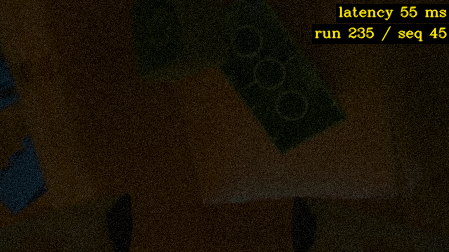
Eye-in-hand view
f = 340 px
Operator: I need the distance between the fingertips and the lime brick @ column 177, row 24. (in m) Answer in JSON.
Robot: {"value_m": 0.058}
